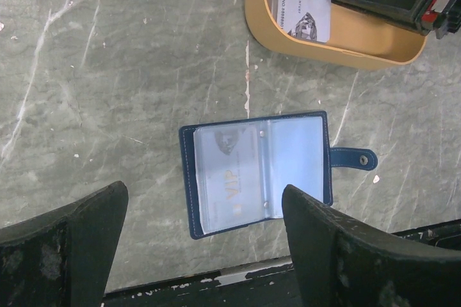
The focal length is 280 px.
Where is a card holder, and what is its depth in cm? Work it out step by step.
Pixel: (252, 156)
Edge pixels: (184, 183), (376, 161)
Size in pixels = √((376 - 184)² + (183 - 161)²) = 193 px
True size ≈ 18.5 cm
Depth = focal length · true size / size in pixels = 280 · 18.5 / 193 = 26.8 cm
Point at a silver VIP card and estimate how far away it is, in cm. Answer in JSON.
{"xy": [303, 15], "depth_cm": 23.8}
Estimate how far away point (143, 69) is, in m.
0.227
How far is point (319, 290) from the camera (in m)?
0.094
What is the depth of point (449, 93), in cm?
36.1
